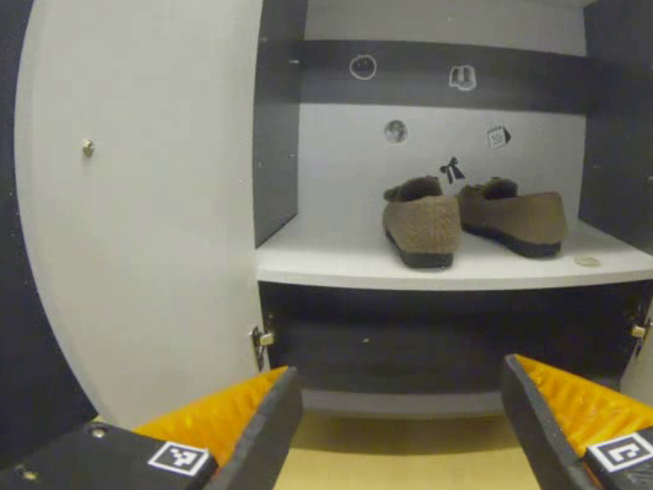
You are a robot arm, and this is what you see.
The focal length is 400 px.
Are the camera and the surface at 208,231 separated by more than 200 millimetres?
Yes.
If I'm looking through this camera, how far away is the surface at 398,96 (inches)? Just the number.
23.5
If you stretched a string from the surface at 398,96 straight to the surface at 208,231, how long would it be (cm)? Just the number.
43.8
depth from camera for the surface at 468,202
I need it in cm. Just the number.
54.9
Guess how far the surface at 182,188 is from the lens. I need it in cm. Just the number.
27.4
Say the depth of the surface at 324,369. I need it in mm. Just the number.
610
